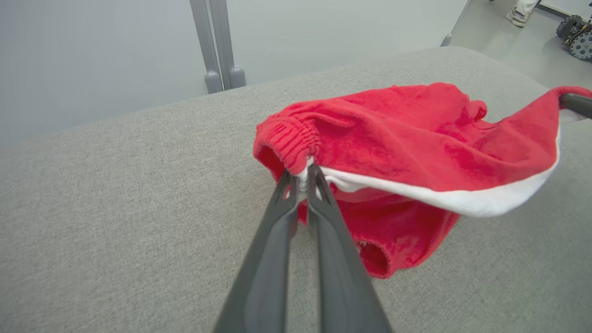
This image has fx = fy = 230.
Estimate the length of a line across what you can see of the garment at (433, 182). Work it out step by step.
Real size: about 14.4 cm
Edge pixels: (416, 85), (443, 239)
Size in the image = sqrt((443 - 416)^2 + (239 - 85)^2) = 156 px
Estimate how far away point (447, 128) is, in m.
0.20
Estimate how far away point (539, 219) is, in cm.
23.1
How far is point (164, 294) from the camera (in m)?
0.16
